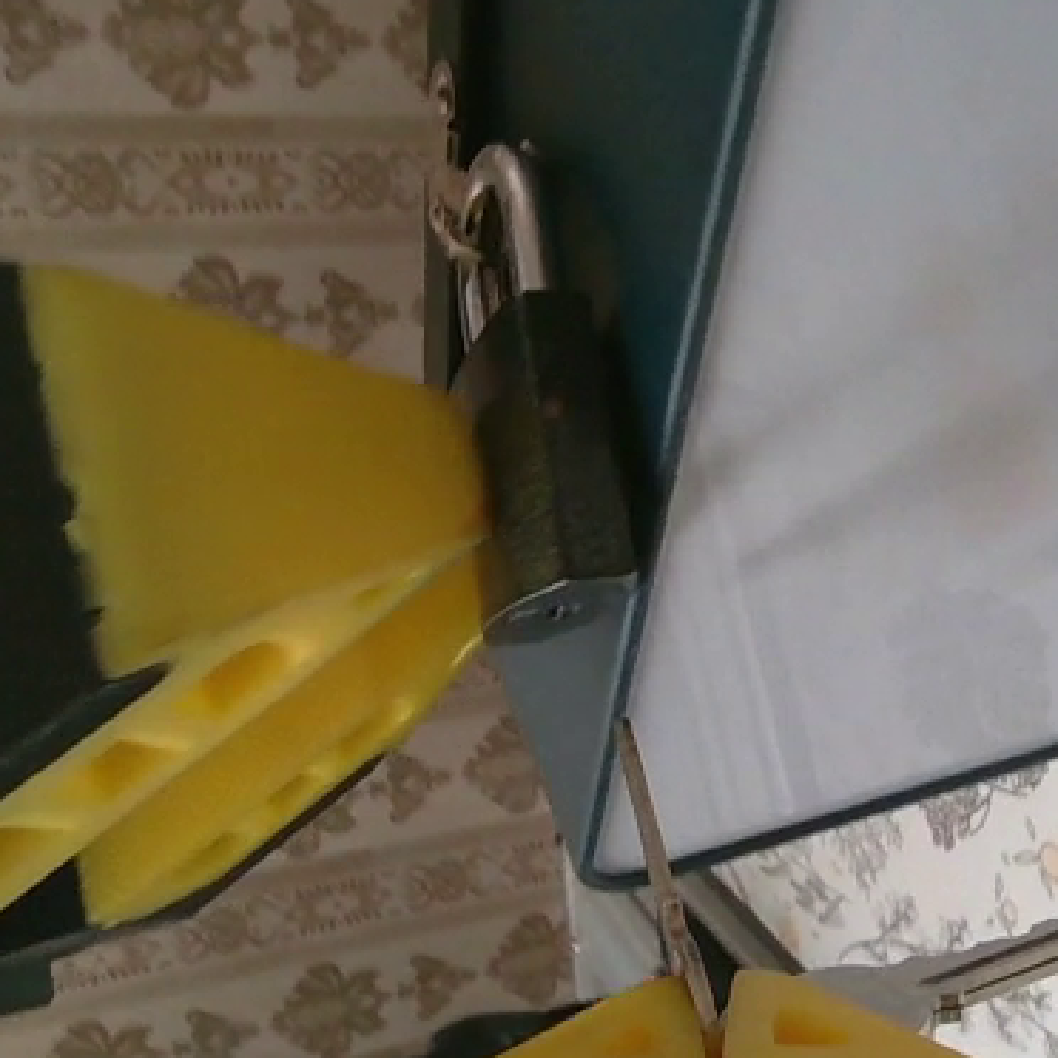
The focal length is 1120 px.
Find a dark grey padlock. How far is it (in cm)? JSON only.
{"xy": [533, 376], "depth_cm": 10.2}
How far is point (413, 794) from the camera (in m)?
0.690
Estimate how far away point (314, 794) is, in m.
0.135
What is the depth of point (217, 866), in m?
0.133
